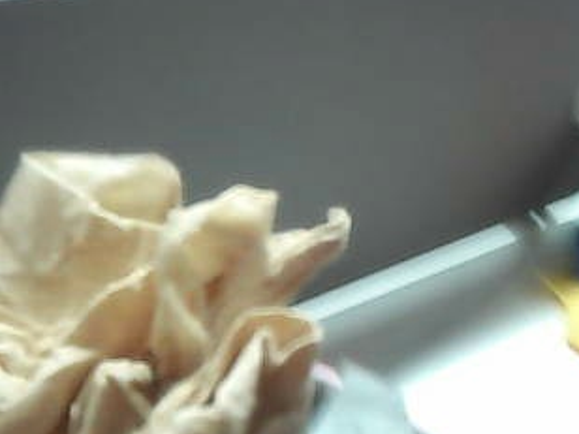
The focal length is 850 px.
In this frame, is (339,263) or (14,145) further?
(339,263)

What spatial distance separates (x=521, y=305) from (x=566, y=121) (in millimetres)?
182

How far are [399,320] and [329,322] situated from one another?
0.06 m

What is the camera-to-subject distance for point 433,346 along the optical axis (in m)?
0.73

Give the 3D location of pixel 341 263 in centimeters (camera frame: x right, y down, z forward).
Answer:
(4.4, 4.0, 72.8)

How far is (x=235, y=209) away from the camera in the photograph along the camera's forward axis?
11.3 centimetres

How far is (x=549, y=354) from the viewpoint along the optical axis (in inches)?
28.91

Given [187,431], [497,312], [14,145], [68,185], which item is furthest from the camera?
[497,312]

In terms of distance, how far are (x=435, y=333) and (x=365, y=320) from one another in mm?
61

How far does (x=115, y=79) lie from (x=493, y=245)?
0.47 m

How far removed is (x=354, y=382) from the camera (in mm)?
287

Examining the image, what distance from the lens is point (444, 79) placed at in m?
0.69

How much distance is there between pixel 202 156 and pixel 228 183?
35mm

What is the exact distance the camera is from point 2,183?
0.50 m

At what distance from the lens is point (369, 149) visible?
0.68 m

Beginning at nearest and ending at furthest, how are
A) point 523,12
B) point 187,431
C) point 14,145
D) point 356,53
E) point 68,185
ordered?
point 187,431 < point 68,185 < point 14,145 < point 356,53 < point 523,12

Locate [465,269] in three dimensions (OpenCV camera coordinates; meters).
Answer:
(0.170, 0.051, 0.833)

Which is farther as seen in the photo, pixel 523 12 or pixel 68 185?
pixel 523 12

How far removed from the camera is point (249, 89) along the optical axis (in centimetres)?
57.6

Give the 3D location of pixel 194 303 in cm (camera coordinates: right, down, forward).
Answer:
(-1.2, 1.1, 10.8)

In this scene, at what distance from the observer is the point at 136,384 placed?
0.332ft

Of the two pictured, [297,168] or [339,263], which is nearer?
[297,168]

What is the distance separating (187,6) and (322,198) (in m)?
0.21
